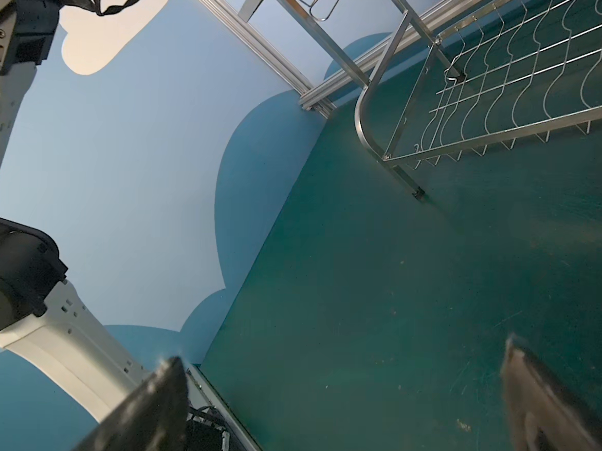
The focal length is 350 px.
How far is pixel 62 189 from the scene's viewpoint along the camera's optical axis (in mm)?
737

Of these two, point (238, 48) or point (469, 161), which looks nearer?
point (469, 161)

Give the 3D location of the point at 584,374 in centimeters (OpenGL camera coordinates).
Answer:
(20.6, -10.0, -24.5)

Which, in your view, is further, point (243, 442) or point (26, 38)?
point (243, 442)

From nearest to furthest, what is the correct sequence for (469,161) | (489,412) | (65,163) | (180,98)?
1. (489,412)
2. (469,161)
3. (65,163)
4. (180,98)

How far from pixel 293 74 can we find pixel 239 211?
15.25 inches

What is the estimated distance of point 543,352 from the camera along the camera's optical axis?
0.897 feet

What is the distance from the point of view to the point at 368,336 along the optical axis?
1.450 ft

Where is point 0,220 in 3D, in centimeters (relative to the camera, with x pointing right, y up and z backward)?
(-31.8, 0.8, -40.6)

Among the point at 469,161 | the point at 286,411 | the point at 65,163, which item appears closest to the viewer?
the point at 469,161

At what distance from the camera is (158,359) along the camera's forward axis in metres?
0.82

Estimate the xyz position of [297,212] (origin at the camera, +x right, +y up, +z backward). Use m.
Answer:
(-0.003, 0.035, -0.830)

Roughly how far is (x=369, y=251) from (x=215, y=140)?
530mm

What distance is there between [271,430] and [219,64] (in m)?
0.76

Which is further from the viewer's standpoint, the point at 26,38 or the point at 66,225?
the point at 66,225

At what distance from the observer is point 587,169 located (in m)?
0.30

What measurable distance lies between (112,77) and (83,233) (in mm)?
318

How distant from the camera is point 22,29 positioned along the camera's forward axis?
29.0cm

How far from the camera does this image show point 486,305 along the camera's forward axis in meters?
0.33

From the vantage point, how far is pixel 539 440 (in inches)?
3.13

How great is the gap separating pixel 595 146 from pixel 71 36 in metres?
0.93

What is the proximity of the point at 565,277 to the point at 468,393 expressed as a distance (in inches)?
4.96

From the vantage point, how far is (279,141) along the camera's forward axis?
0.95 m
